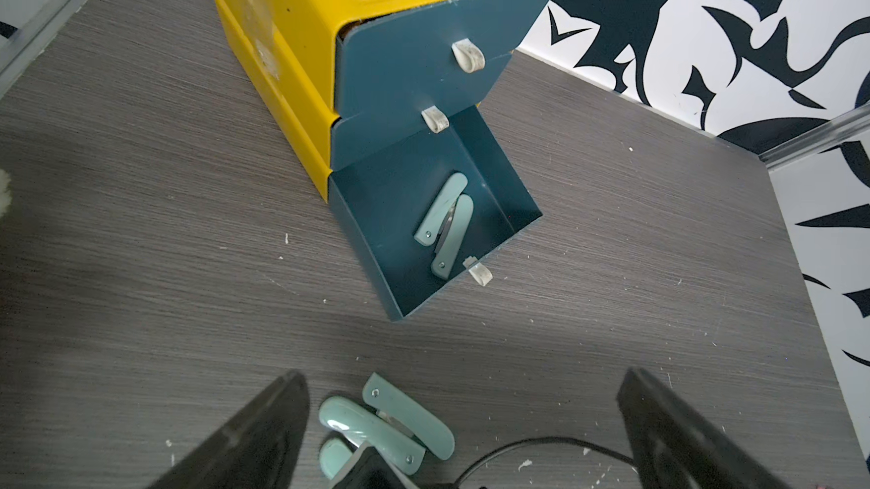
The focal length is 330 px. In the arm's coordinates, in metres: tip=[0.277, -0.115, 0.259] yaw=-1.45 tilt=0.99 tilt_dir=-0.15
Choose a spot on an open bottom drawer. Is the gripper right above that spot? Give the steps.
Open bottom drawer: at (510, 194)
Where the gripper would land: (356, 385)
Offset right in the picture ≈ 0.150 m
Offset up in the picture ≈ 0.189 m
Picture right, in the arm's axes = (cos(yaw), sin(yaw)) = (cos(-1.45), sin(-1.45)) = (0.121, -0.993)
Picture up, in the arm's axes = (-sin(yaw), cos(yaw)) = (0.993, 0.121)
Move = offset right · picture right + offset up · picture up = 0.150 · (0.121, -0.993) + 0.189 · (0.993, 0.121) = (0.206, -0.126) m
Target = tip + move = (0.277, -0.115) + (0.206, -0.126) = (0.483, -0.241) m
Distance to move = √(0.206² + (-0.126)²) = 0.241 m
Lined up (within 0.02 m)? 0.241 ≥ 0.02, so no
